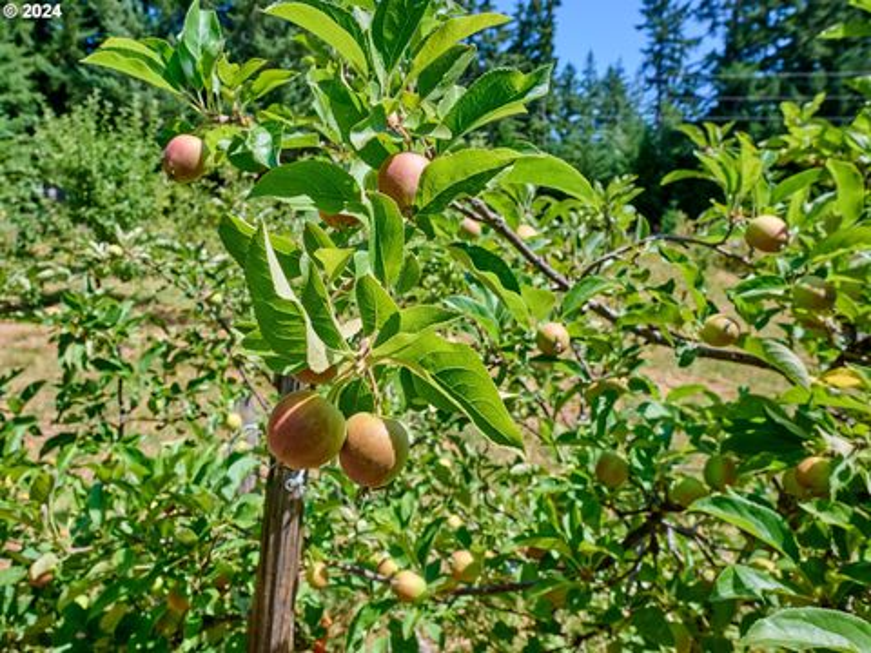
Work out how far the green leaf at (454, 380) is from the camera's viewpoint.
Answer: Approx. 0.534 m.
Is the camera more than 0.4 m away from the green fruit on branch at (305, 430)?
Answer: Yes.
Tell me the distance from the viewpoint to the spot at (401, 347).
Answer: Approx. 0.540 m.
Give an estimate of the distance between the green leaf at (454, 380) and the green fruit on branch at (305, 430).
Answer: Approx. 0.104 m.
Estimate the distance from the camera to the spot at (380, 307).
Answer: Approx. 0.547 m.
